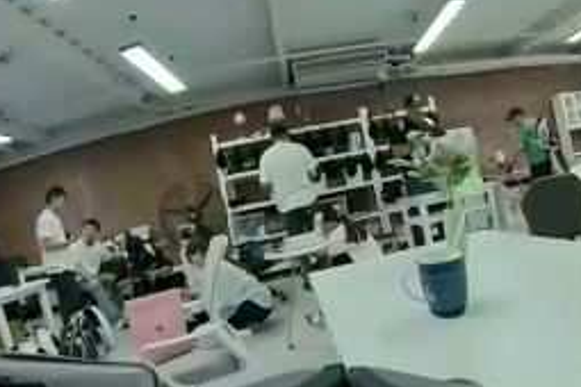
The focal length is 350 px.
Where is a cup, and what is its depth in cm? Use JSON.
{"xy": [440, 269], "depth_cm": 59.6}
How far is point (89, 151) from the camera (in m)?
4.975
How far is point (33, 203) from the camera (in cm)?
478.2
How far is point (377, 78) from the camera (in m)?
5.566
